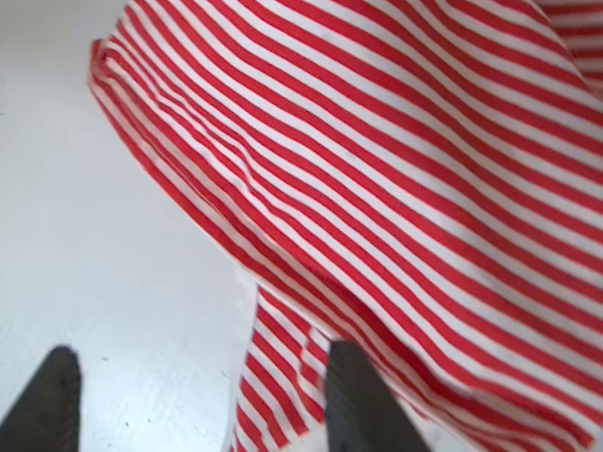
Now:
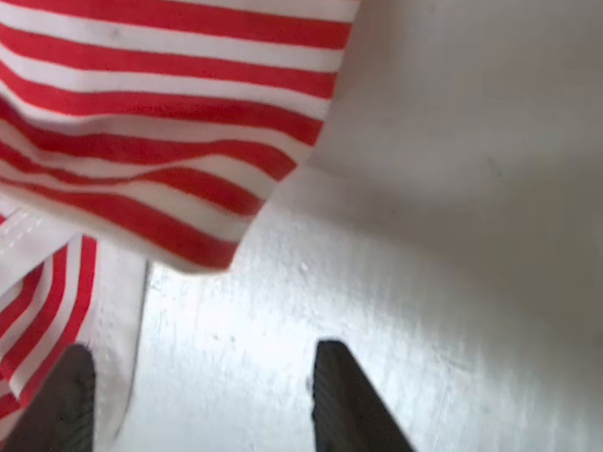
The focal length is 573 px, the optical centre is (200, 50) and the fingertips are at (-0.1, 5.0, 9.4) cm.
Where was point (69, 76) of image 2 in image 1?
[474, 366]
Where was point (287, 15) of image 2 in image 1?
[594, 376]
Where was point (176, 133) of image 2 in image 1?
[520, 417]
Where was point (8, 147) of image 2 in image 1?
[413, 383]
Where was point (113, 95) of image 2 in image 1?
[494, 384]
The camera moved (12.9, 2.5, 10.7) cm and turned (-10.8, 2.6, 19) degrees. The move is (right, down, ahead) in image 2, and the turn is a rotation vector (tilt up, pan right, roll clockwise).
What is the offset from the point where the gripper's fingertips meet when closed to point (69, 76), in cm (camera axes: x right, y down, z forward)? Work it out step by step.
Match in image 1: (474, 366)
Lens distortion: small
Corrected for the turn = (474, 366) rotated by (10.8, -2.6, -19) degrees = (490, 144)
Shift in x = 490 − 69 = 421 px
Pixels from centre = 490 − 200 = 290 px
Depth = (focal length × move right − pixels from centre × move ahead) / shift = (573 × 12.9 − 290 × 10.7) / 421 = (7391.7 − 3103) / 421 = 4288.7 / 421 = 10.2 cm
Right of the camera = (x − centre x) × depth / focal length = (69 − 200) × 10.2 / 573 = -2.3 cm
Down from the camera = (y − centre y) × depth / focal length = (76 − 50) × 10.2 / 573 = 0.5 cm
Offset = (right, down, depth) − fingertips = (-2.3, 0.5, 10.2) − (-0.1, 5.0, 9.4) = (-2.2, -4.5, 0.8) cm
Between the fingers? no
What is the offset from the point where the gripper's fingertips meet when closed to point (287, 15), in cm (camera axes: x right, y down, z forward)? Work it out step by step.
Match in image 1: (594, 376)
Lens distortion: small
Corrected for the turn = (594, 376) rotated by (10.8, -2.6, -19) degrees = (594, 116)
Shift in x = 594 − 287 = 307 px
Pixels from centre = 594 − 200 = 394 px
Depth = (focal length × move right − pixels from centre × move ahead) / shift = (573 × 12.9 − 394 × 10.7) / 307 = (7391.7 − 4215.8) / 307 = 3175.9 / 307 = 10.3 cm
Right of the camera = (x − centre x) × depth / focal length = (287 − 200) × 10.3 / 573 = 1.6 cm
Down from the camera = (y − centre y) × depth / focal length = (15 − 50) × 10.3 / 573 = -0.6 cm
Offset = (right, down, depth) − fingertips = (1.6, -0.6, 10.3) − (-0.1, 5.0, 9.4) = (1.7, -5.6, 0.9) cm
Between the fingers? no
